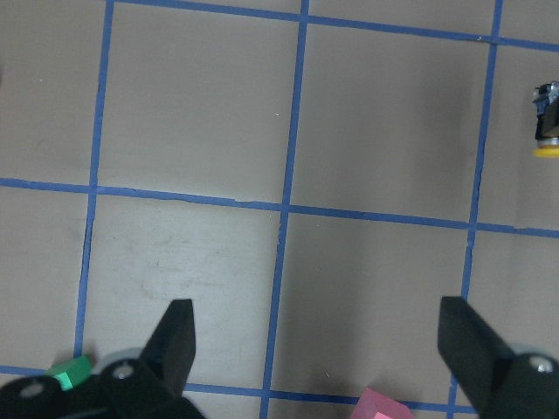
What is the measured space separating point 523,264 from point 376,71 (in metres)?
0.310

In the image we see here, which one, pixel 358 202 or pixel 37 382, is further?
pixel 358 202

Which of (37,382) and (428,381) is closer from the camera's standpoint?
(37,382)

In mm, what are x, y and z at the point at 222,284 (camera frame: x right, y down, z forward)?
(-80, 95, 511)

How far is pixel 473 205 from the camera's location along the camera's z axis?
517 mm

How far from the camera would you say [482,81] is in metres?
0.513

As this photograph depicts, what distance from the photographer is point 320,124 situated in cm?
50.9

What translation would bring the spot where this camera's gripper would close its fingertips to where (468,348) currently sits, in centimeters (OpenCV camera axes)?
(4.2, 0.3, -3.9)

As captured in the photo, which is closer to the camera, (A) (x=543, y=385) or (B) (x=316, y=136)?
(A) (x=543, y=385)

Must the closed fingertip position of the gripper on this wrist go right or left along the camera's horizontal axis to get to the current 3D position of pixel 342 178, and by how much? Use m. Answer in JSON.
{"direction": "right", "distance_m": 0.059}

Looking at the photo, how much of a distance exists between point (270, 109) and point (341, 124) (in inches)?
3.54

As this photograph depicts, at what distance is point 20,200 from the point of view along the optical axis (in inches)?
19.72

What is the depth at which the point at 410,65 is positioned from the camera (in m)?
0.510

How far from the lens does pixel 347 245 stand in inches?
20.23

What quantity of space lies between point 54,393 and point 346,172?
0.446m

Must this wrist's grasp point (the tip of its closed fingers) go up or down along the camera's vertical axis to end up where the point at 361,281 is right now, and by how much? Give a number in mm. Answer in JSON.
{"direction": "down", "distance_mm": 54}

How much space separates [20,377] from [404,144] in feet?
1.844

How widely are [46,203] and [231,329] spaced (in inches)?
10.89

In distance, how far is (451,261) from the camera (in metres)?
0.518

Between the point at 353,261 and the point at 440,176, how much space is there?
153mm

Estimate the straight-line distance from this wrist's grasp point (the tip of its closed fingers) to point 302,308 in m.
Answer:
0.366

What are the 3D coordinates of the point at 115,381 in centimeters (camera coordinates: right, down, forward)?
(-4.0, 4.0, 9.4)

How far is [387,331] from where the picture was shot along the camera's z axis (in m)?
0.518

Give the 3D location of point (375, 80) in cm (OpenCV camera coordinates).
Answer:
(11.0, -15.9, 50.9)

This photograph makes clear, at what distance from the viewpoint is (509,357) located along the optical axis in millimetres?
106
